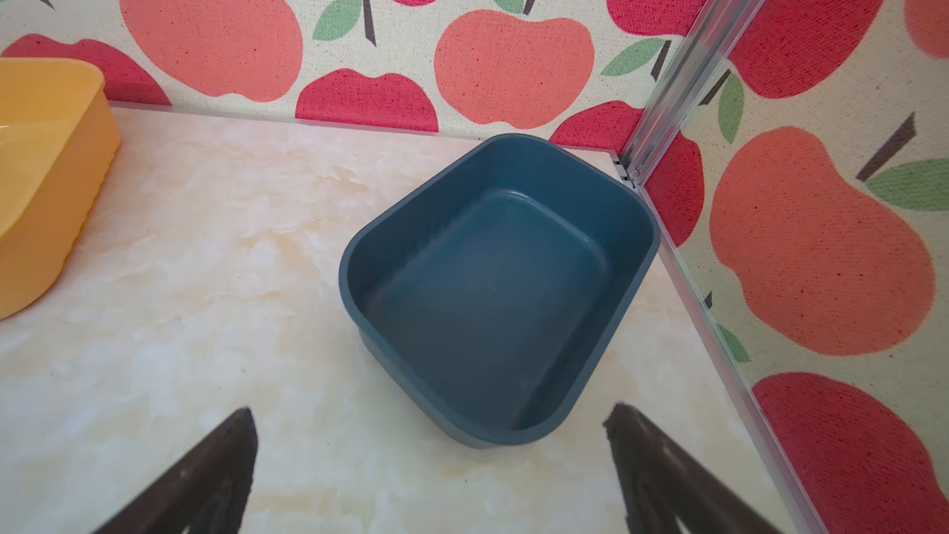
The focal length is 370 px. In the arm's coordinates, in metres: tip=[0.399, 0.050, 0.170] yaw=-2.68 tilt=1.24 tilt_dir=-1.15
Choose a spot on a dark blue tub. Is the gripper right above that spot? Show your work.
Dark blue tub: at (490, 278)
Where the gripper would land: (398, 520)
Gap right in the picture ≈ 0.073 m
Gap up in the picture ≈ 0.159 m
Picture right, in the arm's axes = (cos(yaw), sin(yaw)) = (cos(-2.68), sin(-2.68)) = (-0.895, -0.445)
Picture up, in the arm's axes = (-sin(yaw), cos(yaw)) = (0.445, -0.895)
Move = gap right * picture right + gap up * picture up = 0.073 * (-0.895, -0.445) + 0.159 * (0.445, -0.895) = (0.005, -0.175) m
New position = tip + move = (0.399, 0.050) + (0.005, -0.175) = (0.404, -0.125) m
Length of the move = sqrt(0.005^2 + (-0.175)^2) = 0.175 m
Lined up (within 0.02 m)? 0.175 >= 0.02, so no
